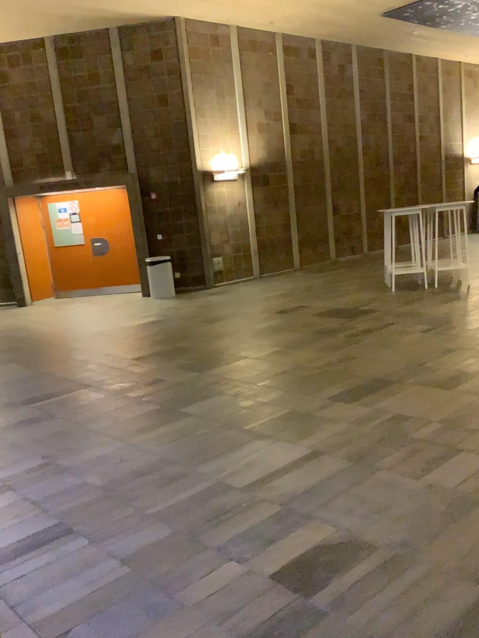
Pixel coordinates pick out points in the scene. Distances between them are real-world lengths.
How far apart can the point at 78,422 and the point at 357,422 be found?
200cm

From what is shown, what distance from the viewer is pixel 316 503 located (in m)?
2.92

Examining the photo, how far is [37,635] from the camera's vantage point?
2153mm

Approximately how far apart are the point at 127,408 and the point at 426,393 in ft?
7.26

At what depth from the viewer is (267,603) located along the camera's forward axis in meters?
2.21

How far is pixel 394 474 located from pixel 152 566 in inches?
52.2

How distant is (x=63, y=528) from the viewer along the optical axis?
2912mm

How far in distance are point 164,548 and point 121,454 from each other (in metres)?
1.22

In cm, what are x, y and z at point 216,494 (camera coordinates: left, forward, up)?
(12, 312, -90)

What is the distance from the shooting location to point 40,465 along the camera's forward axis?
3709 millimetres

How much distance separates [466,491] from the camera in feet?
9.39

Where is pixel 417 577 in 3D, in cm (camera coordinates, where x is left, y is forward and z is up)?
(-67, 226, -97)

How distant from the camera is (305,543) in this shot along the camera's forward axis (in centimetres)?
258

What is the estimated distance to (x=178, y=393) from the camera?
16.1ft

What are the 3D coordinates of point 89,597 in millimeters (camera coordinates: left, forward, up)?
(575, 2336, -1074)

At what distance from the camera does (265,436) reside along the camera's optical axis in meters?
3.85
